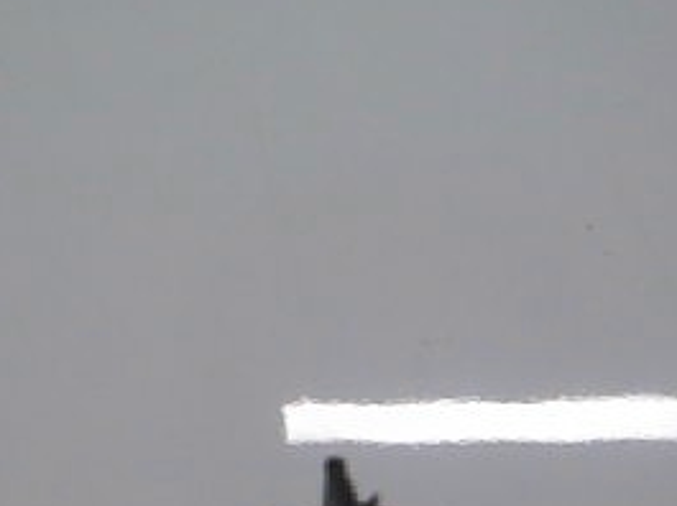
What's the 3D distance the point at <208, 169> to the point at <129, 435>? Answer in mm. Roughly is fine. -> about 76 mm
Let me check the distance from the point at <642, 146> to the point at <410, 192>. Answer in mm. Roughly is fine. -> about 64 mm
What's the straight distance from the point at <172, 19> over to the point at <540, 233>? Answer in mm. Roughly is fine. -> about 120 mm
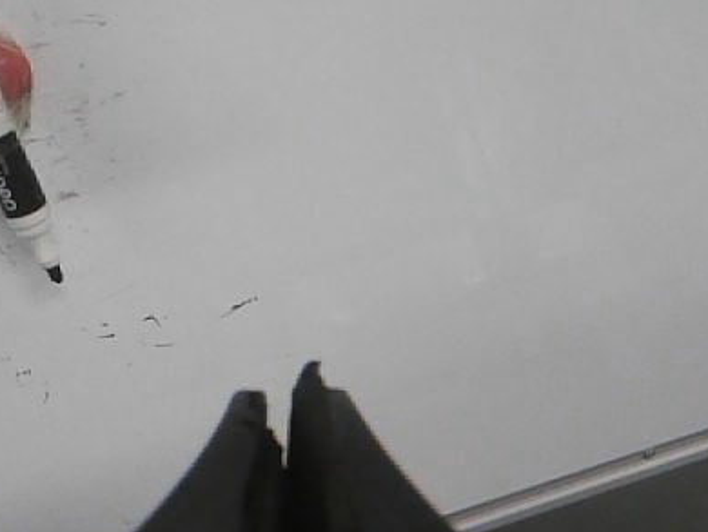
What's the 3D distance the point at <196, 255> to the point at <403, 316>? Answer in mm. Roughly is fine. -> about 95 mm
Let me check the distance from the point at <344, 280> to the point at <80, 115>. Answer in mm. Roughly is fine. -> about 124 mm
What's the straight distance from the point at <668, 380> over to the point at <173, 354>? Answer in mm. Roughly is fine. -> about 235 mm
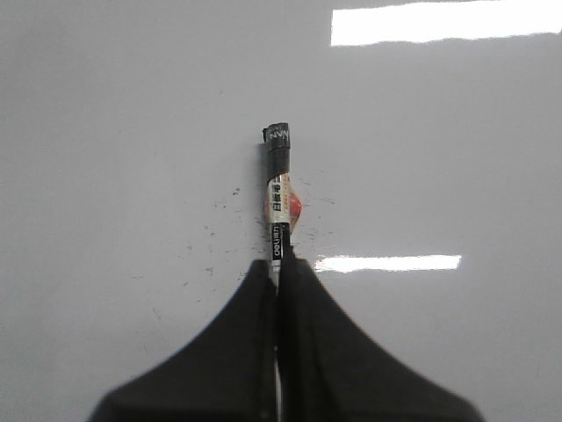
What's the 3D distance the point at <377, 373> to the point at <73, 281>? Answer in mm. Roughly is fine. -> about 330 mm
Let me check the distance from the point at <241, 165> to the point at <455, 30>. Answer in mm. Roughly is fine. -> about 225 mm
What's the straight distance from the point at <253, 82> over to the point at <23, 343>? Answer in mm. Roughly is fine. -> about 277 mm
